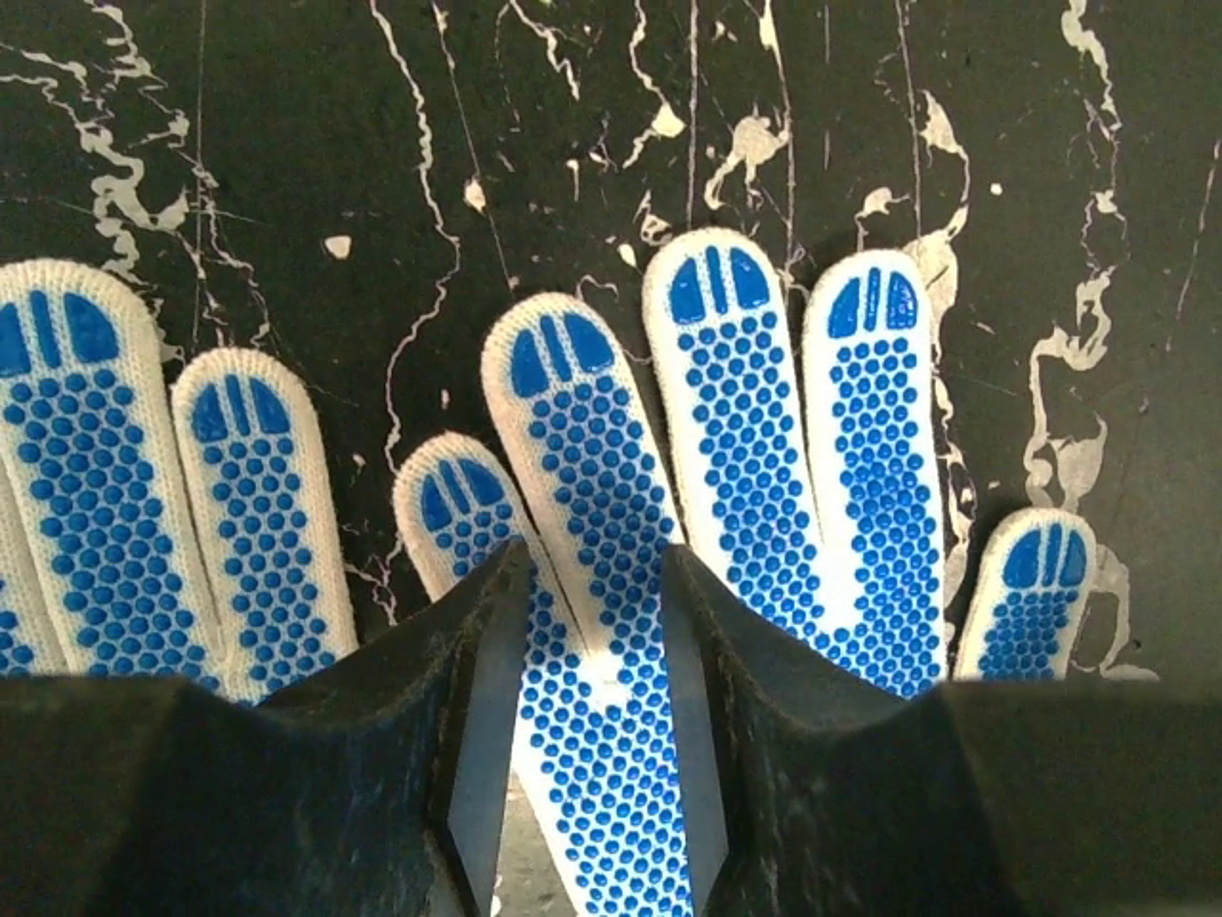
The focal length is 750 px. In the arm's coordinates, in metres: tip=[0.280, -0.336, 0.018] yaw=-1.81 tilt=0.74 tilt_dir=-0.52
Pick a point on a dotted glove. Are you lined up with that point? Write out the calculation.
Dotted glove: pixel (764, 440)
Where the gripper would land if lowered vertically: (591, 558)
Error right in the image ~ 0.037 m
Error up in the image ~ 0.022 m
Image right, in the arm's axes = (cos(yaw), sin(yaw)) = (cos(-1.81), sin(-1.81)) = (-0.237, -0.972)
Image up, in the arm's axes = (-sin(yaw), cos(yaw)) = (0.972, -0.237)
Move = error right * image right + error up * image up = 0.037 * (-0.237, -0.972) + 0.022 * (0.972, -0.237) = (0.013, -0.041) m
New position = tip + move = (0.280, -0.336) + (0.013, -0.041) = (0.293, -0.377) m
Distance to move = sqrt(0.013**2 + (-0.041)**2) = 0.043 m
Lined up (within 0.02 m)? 0.043 >= 0.02, so no
